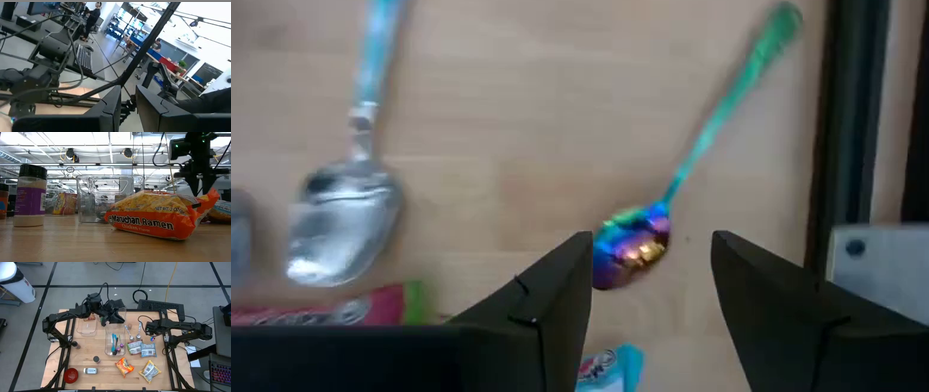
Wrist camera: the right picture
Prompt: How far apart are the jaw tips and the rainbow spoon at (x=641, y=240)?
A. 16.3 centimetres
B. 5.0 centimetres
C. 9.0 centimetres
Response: C. 9.0 centimetres

